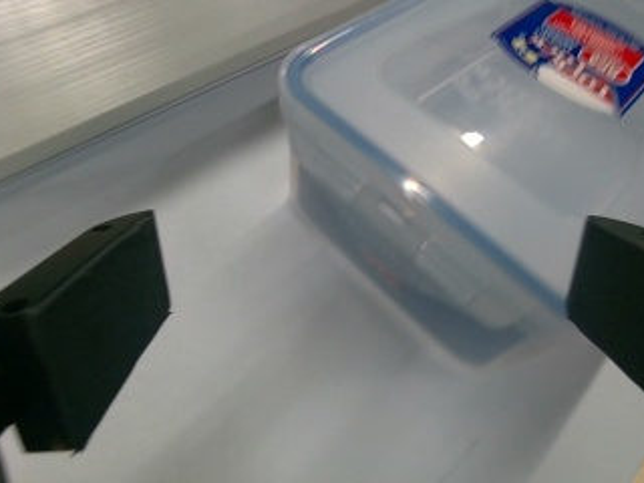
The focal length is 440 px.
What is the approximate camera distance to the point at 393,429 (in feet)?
0.48

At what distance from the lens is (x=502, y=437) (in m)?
0.15

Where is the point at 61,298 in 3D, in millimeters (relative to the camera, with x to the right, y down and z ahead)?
(-38, 8, 66)

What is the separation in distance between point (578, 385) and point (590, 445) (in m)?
0.02

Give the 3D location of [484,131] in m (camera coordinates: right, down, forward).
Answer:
(0.048, -0.032, 0.127)

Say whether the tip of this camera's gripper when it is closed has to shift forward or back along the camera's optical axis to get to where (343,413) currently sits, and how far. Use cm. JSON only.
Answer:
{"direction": "forward", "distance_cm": 3.8}

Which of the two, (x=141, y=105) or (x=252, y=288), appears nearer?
(x=252, y=288)

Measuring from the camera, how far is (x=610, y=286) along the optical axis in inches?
3.08

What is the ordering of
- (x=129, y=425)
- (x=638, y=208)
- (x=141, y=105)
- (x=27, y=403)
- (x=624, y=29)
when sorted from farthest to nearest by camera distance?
(x=141, y=105), (x=624, y=29), (x=129, y=425), (x=638, y=208), (x=27, y=403)

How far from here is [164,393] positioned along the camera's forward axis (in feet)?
0.48

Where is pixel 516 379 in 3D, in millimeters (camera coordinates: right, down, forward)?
(73, 52, 161)

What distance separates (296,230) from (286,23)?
122 millimetres

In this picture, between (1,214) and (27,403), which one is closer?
(27,403)

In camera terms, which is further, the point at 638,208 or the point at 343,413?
the point at 343,413

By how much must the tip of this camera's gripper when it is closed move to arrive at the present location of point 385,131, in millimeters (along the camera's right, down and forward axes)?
(4, -33, 12)

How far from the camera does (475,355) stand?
164mm

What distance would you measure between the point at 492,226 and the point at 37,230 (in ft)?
0.55

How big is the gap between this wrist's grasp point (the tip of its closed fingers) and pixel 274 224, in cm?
8.2

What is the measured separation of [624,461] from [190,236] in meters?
0.18

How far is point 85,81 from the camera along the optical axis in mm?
198

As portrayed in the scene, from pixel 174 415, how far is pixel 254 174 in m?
0.10

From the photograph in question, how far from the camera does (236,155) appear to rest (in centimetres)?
20.2

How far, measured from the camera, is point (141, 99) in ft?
0.65

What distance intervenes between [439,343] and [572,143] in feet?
0.27

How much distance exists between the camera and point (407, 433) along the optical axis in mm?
148

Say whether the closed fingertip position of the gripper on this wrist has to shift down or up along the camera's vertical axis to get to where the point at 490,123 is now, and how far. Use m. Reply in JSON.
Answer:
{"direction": "up", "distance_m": 0.037}

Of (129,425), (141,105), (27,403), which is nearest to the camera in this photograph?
(27,403)
